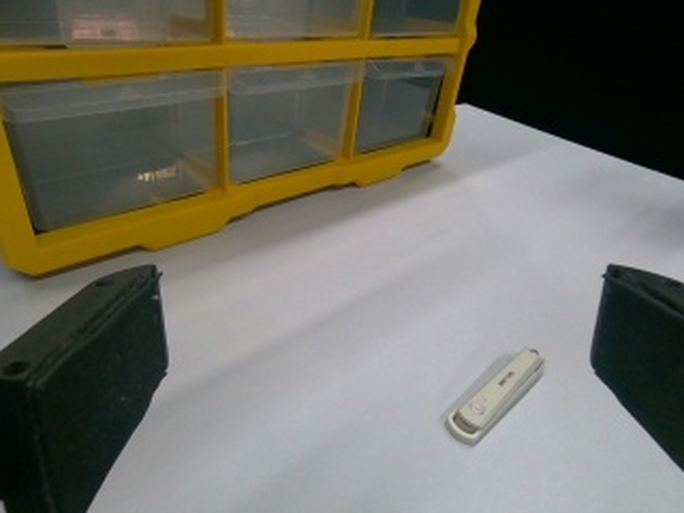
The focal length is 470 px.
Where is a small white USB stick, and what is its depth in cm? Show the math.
Position in the image: (494, 394)
Edge pixels: (486, 383), (510, 407)
Apparent size = √((510 - 486)² + (407 - 383)²) = 34 px
True size ≈ 1.7 cm
Depth = focal length × true size / apparent size = 470 × 1.7 / 34 = 23.5 cm
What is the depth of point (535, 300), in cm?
30.5
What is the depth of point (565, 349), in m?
0.268
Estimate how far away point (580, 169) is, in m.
0.517
